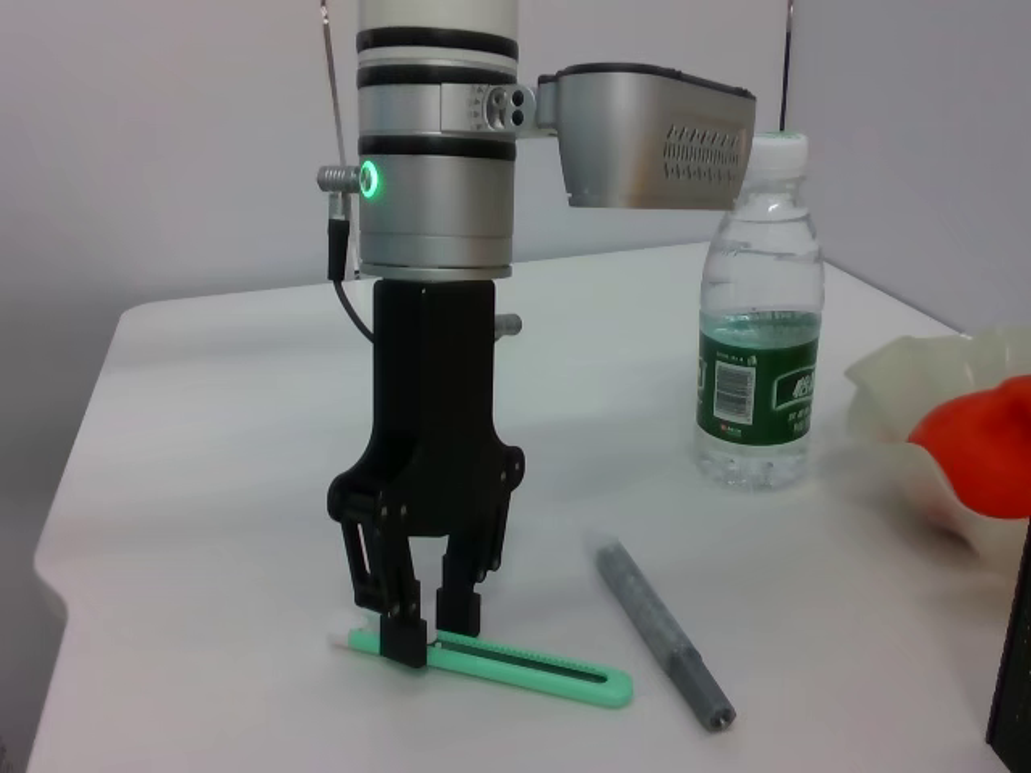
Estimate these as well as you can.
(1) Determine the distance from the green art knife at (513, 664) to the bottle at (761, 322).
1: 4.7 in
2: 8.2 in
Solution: 2
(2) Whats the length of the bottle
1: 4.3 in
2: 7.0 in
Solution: 2
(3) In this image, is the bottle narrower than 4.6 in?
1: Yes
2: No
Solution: 1
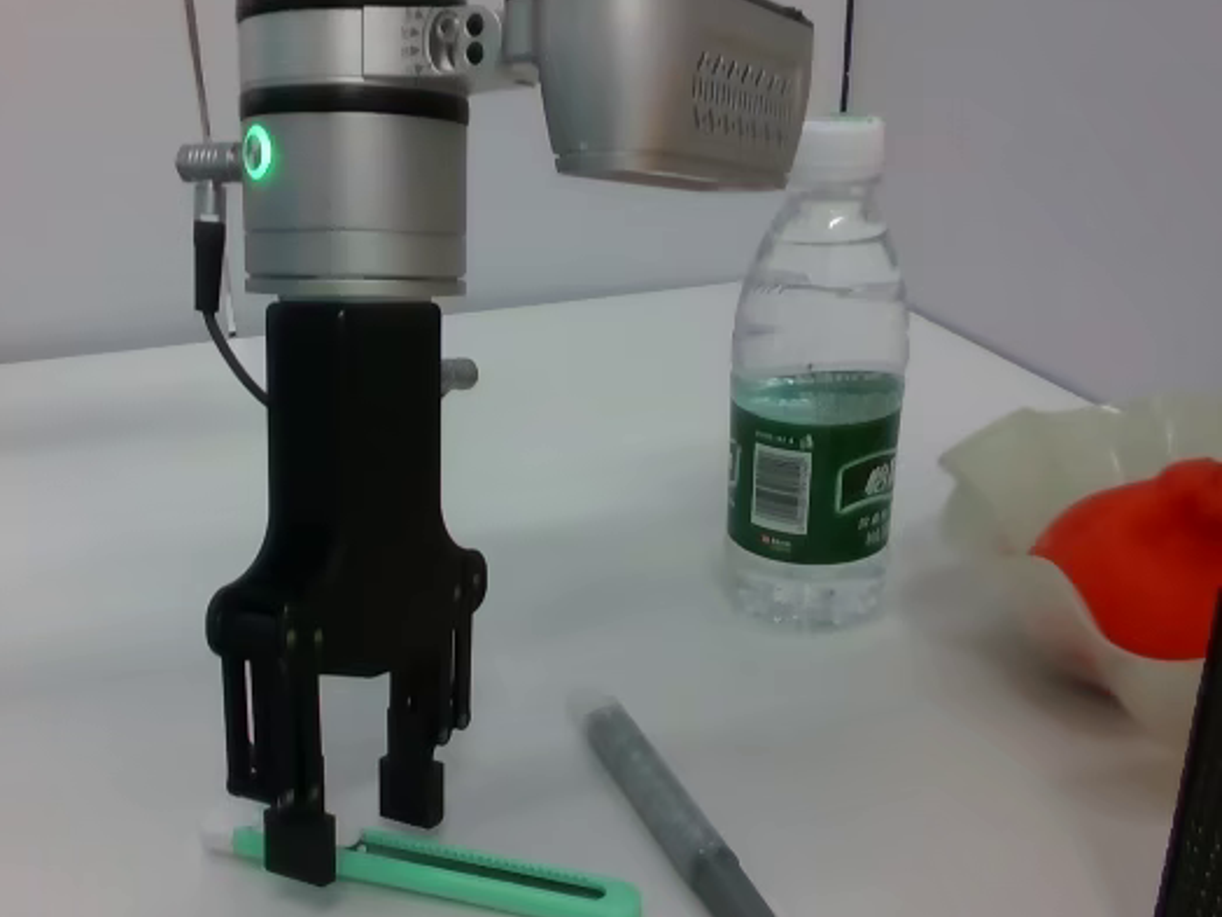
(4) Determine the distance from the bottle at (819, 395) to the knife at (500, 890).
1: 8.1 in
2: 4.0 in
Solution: 1
